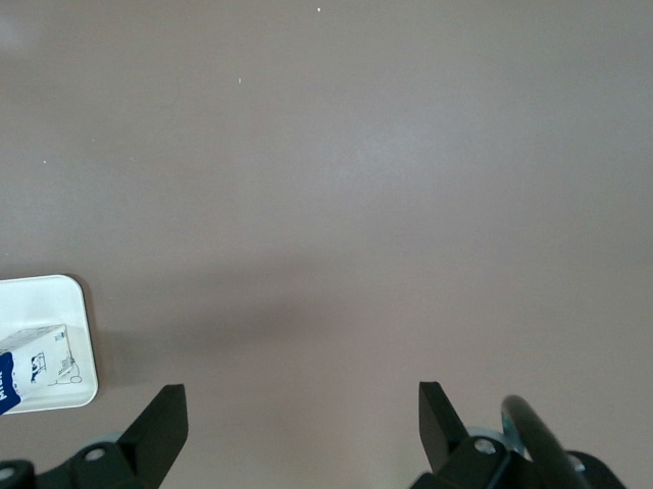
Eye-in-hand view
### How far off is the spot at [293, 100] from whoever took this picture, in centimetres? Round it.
60

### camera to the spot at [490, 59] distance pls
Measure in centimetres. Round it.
59

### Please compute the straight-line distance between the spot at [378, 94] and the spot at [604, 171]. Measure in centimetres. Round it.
37

